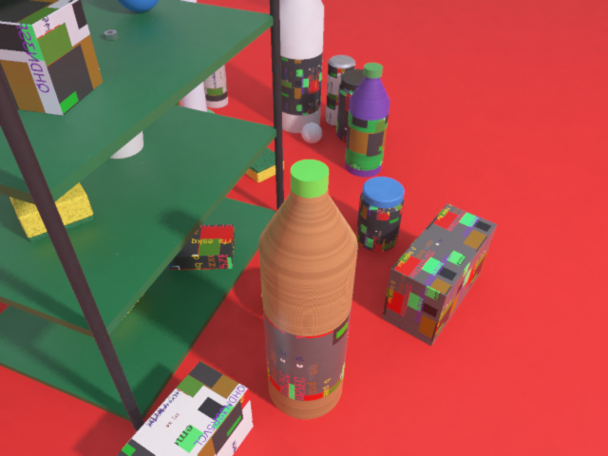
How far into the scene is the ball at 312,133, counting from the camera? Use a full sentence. Measured from the camera, the ball at 312,133 is 97.5 centimeters away.
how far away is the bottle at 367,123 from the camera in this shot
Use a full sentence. Along the camera's viewing axis, the bottle at 367,123 is 84.8 centimeters out.
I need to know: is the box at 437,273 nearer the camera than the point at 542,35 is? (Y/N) Y
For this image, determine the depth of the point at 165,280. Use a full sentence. By my estimate, the point at 165,280 is 71.5 centimeters from the camera.
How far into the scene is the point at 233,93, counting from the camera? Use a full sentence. In camera coordinates, the point at 233,93 has a depth of 115.6 centimeters.
